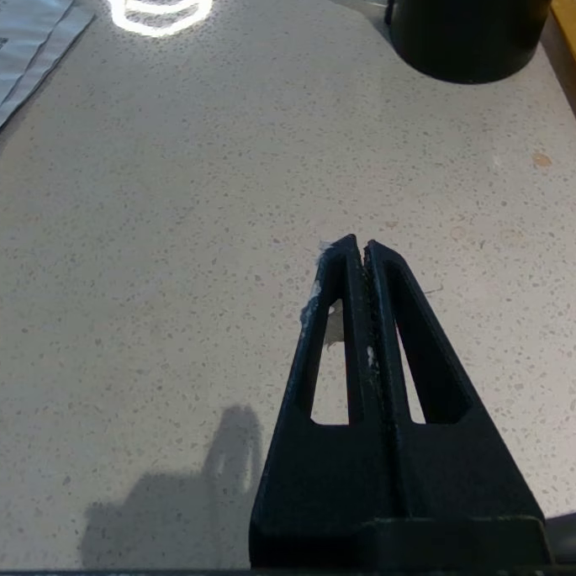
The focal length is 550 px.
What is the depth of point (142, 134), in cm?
44.2
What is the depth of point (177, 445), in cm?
32.7
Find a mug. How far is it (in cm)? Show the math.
Position in the image: (465, 15)
Edge pixels: (388, 26), (542, 26)
Span in pixels = 542 − 388 = 154 px
True span ≈ 12.6 cm
Depth = focal length × true span ÷ span in pixels = 550 × 12.6 ÷ 154 = 45.0 cm
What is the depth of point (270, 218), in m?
0.403
